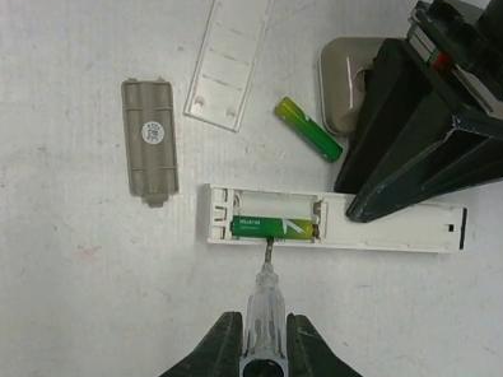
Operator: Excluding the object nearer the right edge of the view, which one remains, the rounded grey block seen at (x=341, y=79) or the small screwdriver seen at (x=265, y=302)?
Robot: the small screwdriver
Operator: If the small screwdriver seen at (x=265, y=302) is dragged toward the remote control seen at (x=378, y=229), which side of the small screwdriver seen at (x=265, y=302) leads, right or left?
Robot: right
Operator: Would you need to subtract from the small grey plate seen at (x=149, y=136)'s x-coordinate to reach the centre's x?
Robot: no
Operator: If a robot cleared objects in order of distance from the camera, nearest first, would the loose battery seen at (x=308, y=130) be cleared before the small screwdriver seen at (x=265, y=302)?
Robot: no
